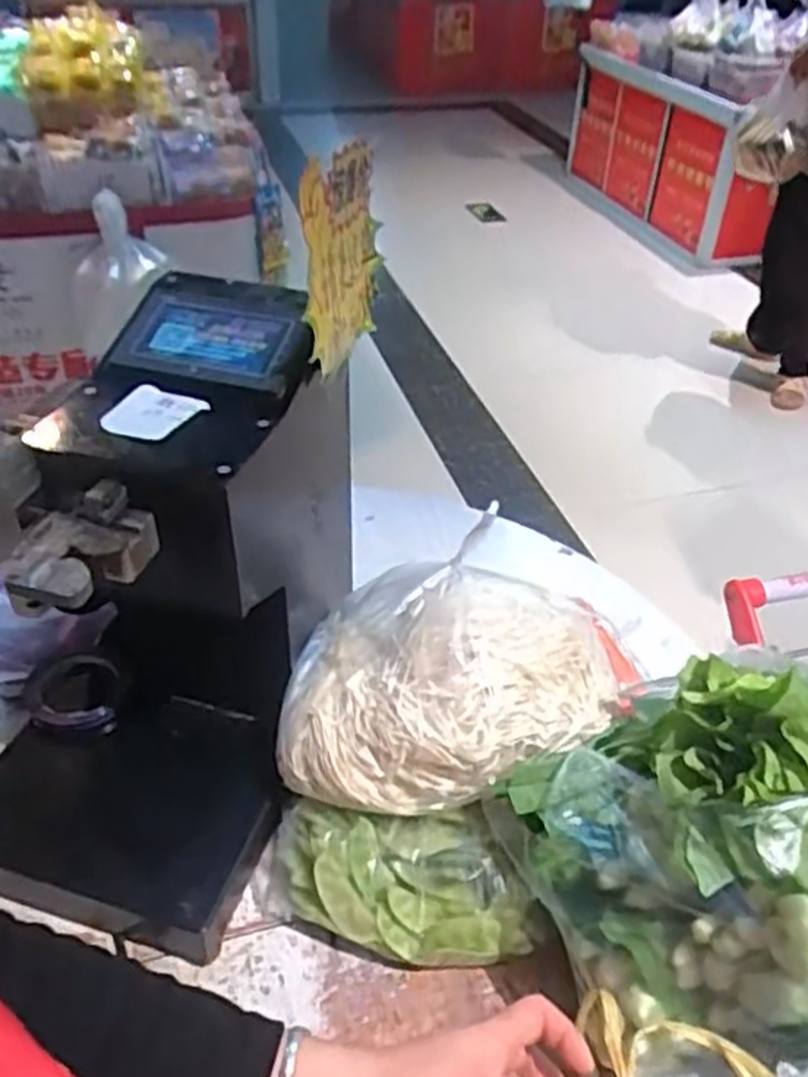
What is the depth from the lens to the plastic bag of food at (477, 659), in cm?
72.5
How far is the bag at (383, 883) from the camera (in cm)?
69.3
